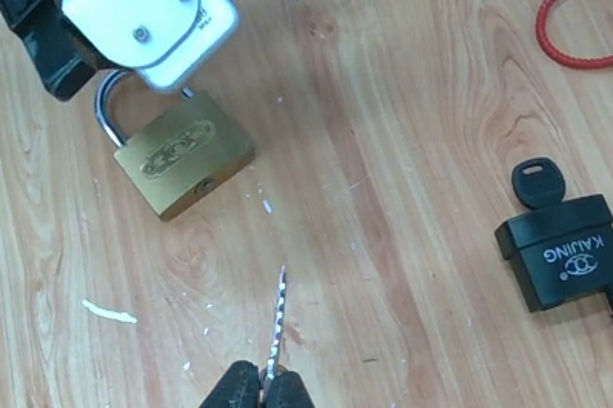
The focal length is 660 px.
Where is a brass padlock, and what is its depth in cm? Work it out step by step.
Location: (191, 148)
Opposite edges: (118, 163), (207, 96)
Size in the image = sqrt((207 - 118)^2 + (163 - 96)^2) = 111 px
Actual size: about 6.4 cm
Depth = focal length * actual size / size in the image = 660 * 6.4 / 111 = 38.1 cm
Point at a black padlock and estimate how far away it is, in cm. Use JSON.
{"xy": [559, 245], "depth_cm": 33.0}
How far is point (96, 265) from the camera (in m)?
0.376
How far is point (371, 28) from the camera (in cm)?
40.7
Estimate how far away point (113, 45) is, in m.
0.225
